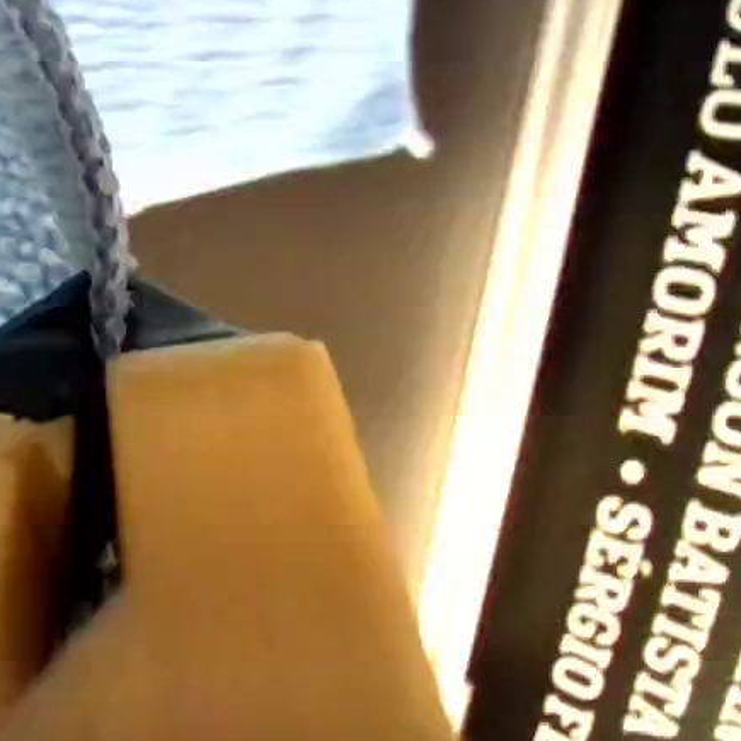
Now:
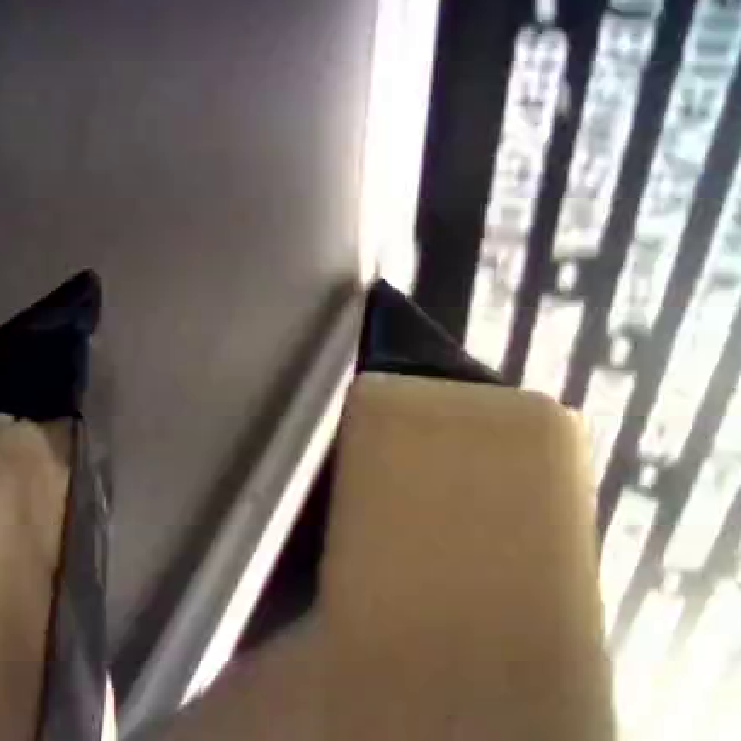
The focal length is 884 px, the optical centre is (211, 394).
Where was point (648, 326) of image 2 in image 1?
out of view
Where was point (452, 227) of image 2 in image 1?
[516, 674]
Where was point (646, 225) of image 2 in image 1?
[729, 732]
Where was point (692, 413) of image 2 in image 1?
out of view
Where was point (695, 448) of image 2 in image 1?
out of view
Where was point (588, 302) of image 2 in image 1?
out of view
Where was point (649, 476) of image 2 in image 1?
out of view
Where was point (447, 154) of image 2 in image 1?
[518, 599]
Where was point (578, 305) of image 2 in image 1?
out of view
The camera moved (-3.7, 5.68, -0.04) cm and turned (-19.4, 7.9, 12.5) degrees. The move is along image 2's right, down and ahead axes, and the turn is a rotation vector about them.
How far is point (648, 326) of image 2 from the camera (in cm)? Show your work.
In image 1: out of view, so can't triangulate
Depth ≈ 55.6 cm
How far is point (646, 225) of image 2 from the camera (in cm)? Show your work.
In image 1: (729, 732)
Lens distortion: too large to triangulate
Depth ≈ 52.2 cm
